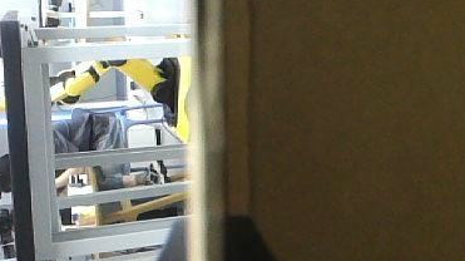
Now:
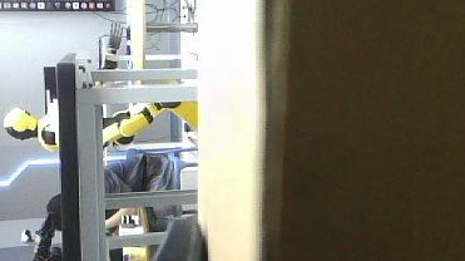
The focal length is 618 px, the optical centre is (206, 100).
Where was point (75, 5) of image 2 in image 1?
out of view
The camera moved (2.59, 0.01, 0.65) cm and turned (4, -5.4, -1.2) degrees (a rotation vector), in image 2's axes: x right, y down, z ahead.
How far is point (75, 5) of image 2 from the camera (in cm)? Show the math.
Match in image 1: out of view, so can't triangulate
Depth ≈ 440.9 cm
